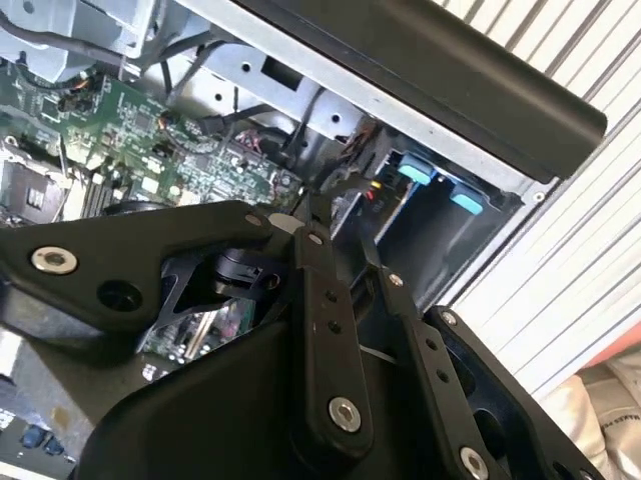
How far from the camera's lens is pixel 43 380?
0.06 metres

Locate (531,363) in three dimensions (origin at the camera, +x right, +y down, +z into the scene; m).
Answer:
(0.247, 0.145, 0.457)

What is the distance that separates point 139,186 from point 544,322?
1.433 feet

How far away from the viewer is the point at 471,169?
0.18 metres

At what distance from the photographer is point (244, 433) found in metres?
0.06

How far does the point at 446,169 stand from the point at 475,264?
0.05 m

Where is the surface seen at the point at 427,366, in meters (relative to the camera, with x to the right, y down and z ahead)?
(0.022, 0.026, 0.082)

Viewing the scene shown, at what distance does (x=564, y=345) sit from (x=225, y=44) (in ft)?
1.50

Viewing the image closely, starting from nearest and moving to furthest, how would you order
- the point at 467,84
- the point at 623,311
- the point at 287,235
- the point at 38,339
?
the point at 38,339 < the point at 287,235 < the point at 467,84 < the point at 623,311

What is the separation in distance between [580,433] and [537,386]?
0.444 feet

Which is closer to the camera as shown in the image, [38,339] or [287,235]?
[38,339]

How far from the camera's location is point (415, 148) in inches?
7.80

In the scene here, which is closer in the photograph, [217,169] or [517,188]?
[517,188]

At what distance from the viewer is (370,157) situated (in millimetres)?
240

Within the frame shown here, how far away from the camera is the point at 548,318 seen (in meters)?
0.42

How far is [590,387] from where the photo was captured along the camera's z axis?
0.59m

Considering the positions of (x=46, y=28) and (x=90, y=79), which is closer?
(x=46, y=28)

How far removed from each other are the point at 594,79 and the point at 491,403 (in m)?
0.33

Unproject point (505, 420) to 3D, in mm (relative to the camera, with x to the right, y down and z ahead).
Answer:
(42, 41, 90)

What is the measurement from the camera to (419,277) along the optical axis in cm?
26.1

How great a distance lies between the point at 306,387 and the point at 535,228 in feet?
1.23

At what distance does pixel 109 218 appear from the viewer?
81mm

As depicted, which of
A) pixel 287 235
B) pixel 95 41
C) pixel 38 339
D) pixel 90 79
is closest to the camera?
pixel 38 339
